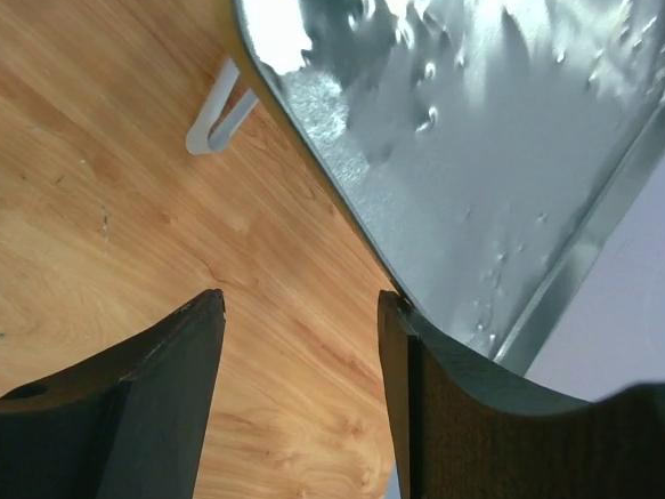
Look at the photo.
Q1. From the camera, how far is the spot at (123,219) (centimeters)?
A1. 29.6 cm

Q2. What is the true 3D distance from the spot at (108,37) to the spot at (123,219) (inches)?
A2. 4.3 in

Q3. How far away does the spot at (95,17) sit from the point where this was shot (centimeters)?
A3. 27.6 cm

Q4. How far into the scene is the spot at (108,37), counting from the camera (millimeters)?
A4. 283 mm

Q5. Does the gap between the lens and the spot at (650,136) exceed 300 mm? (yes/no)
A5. No

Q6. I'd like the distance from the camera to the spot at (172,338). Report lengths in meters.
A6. 0.101 m

